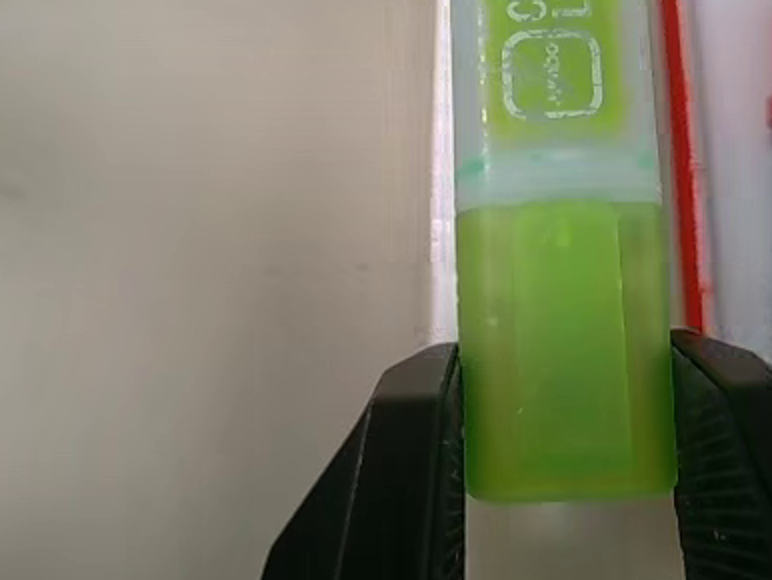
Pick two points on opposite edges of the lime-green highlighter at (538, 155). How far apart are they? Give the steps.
Actual size: about 2.4 cm
Edges: (457, 159), (655, 151)
Size in pixels = sqrt((655 - 457)^2 + (159 - 151)^2) = 198 px
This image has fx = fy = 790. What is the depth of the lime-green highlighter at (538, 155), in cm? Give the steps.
Distance = focal length * actual size / size in pixels = 790 * 2.4 / 198 = 9.6 cm
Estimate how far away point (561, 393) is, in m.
0.088
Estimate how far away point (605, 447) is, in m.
0.087
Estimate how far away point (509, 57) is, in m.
0.094
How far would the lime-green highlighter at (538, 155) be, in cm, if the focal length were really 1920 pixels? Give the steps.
Distance = focal length * actual size / size in pixels = 1920 * 2.4 / 198 = 23.3 cm
